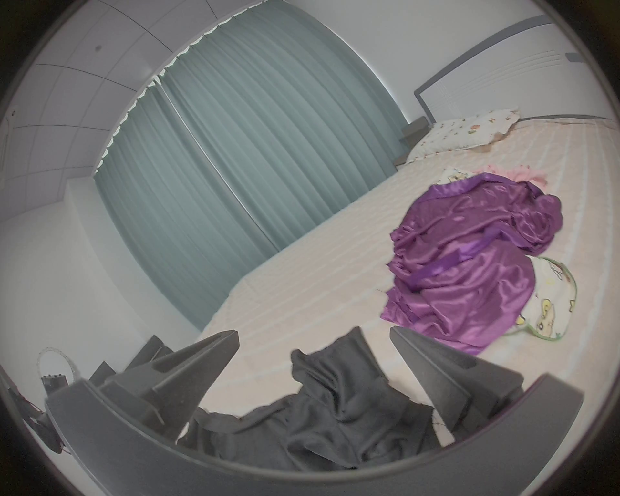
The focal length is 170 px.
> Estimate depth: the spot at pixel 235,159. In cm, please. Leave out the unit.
126.8
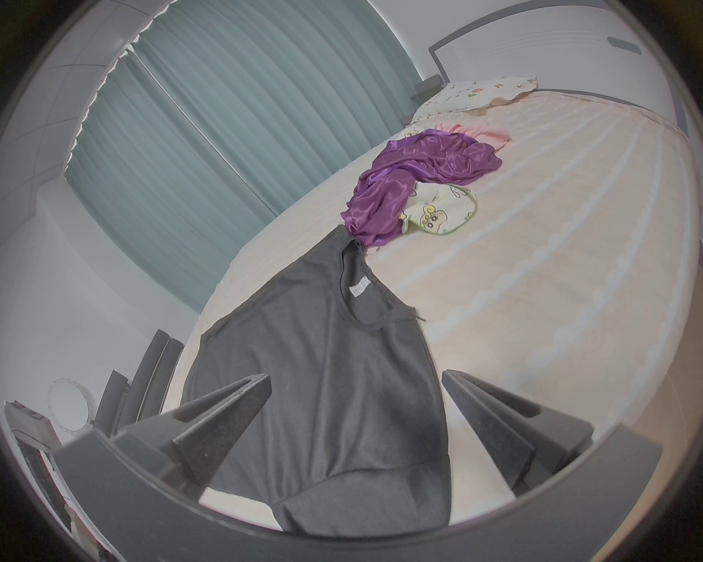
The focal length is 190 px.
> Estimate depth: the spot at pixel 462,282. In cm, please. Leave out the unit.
18.3
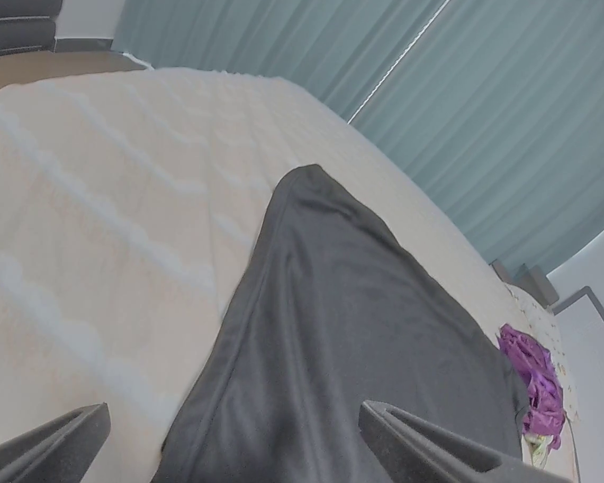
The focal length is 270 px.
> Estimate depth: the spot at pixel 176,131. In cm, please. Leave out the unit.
26.1
